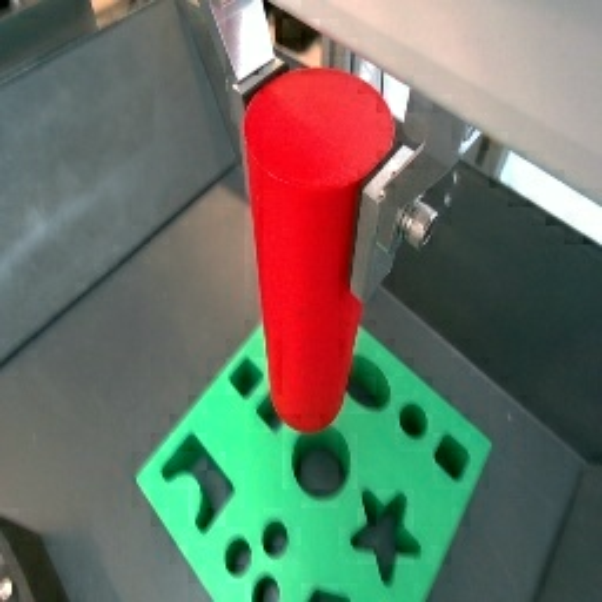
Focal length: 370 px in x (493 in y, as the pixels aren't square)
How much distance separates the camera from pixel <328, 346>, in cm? 16.3 cm
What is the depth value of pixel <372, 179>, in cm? 11.1 cm
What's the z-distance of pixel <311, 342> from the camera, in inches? 6.3 in
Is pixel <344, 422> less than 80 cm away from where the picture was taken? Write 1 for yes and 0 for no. 1
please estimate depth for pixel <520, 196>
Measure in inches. 12.3 in
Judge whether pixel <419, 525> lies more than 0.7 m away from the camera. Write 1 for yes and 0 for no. 0
